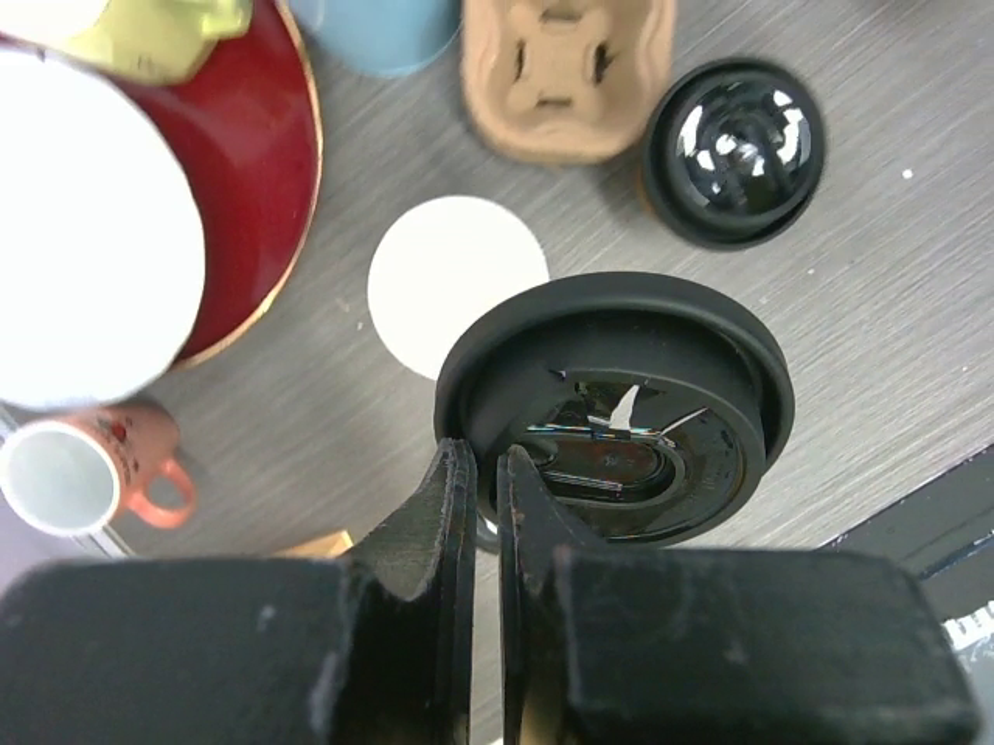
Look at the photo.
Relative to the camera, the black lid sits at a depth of 28.3 centimeters.
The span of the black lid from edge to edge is 8.2 centimeters.
